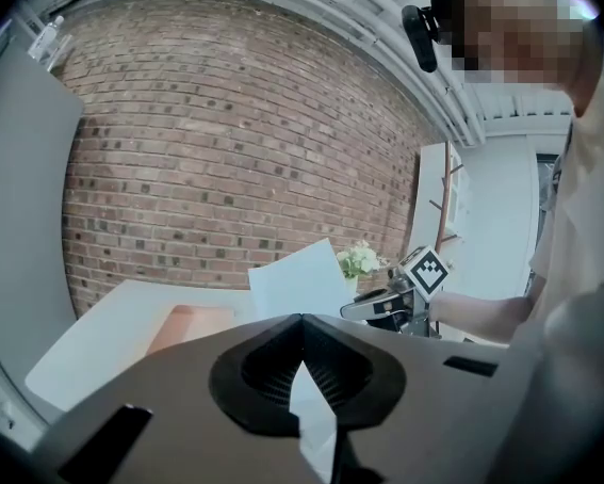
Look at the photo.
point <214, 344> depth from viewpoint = 0.065 m
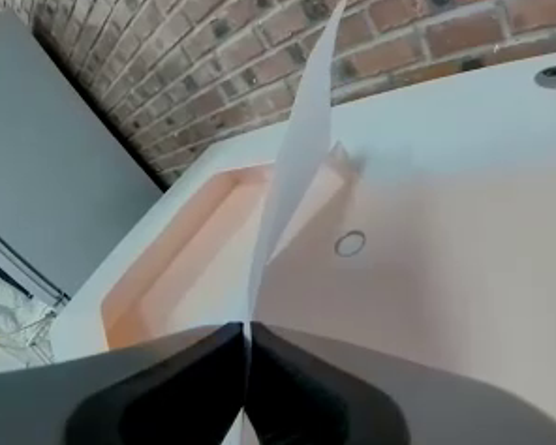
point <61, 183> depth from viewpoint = 0.733 m
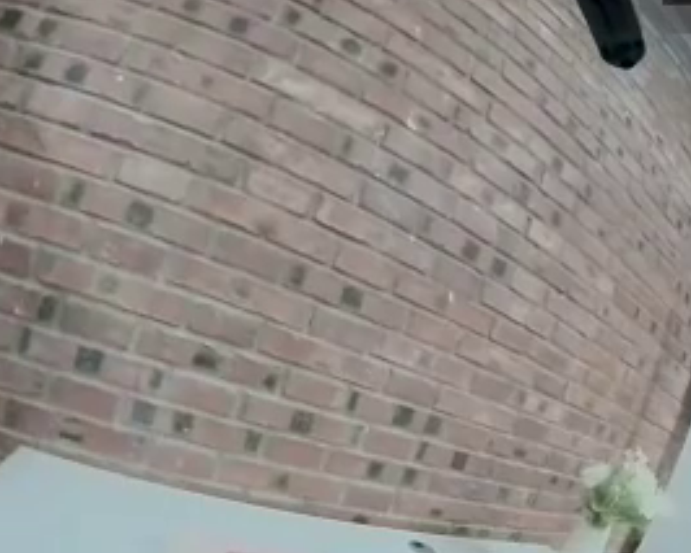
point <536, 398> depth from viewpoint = 0.833 m
